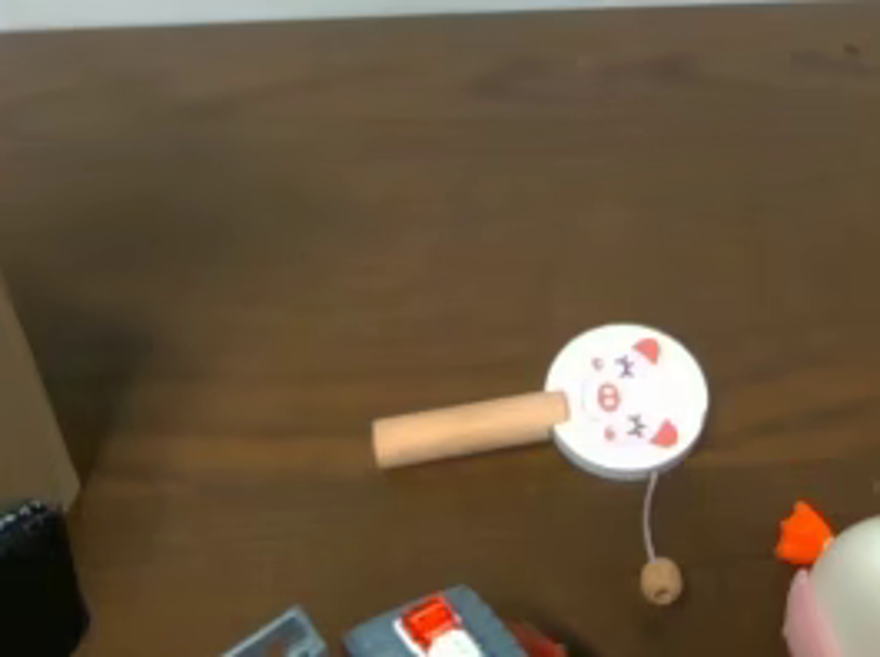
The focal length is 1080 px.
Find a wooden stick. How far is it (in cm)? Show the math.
Pixel: (499, 423)
Opposite edges: (372, 445), (566, 413)
Size in the image = sqrt((566 - 372)**2 + (445 - 413)**2) = 197 px
Physical size ~ 5.8 cm
Depth = focal length * physical size / size in the image = 1080 * 5.8 / 197 = 31.8 cm
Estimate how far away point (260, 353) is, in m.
0.373
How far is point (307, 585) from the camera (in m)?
0.292
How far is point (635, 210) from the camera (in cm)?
44.4
